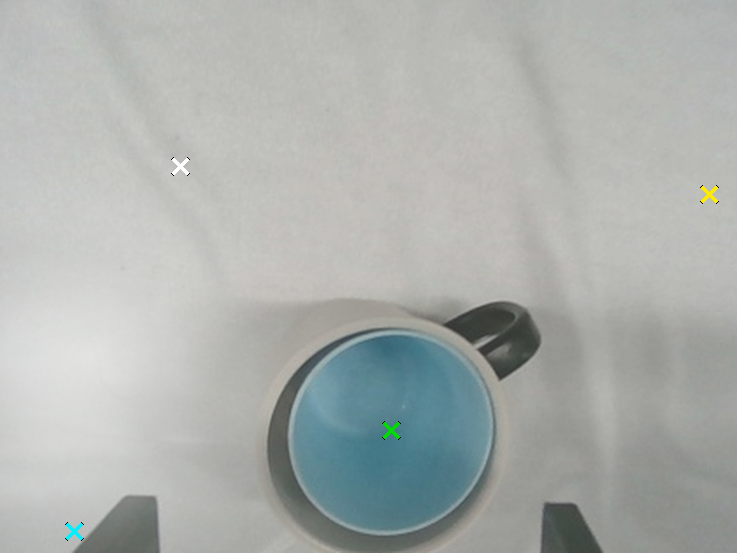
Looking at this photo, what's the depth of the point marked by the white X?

Judging by eye, the point marked by the white X is 30.9cm from the camera.

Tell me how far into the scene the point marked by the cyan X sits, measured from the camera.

The point marked by the cyan X sits 31.6cm from the camera.

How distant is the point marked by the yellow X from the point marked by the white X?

The 3D distance between the point marked by the white X and the point marked by the yellow X comes to 26.6cm.

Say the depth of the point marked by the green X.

Measured from the camera, the point marked by the green X is 31.6cm away.

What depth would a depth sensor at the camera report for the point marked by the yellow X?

The point marked by the yellow X lies at roughly 34.6cm from the camera.

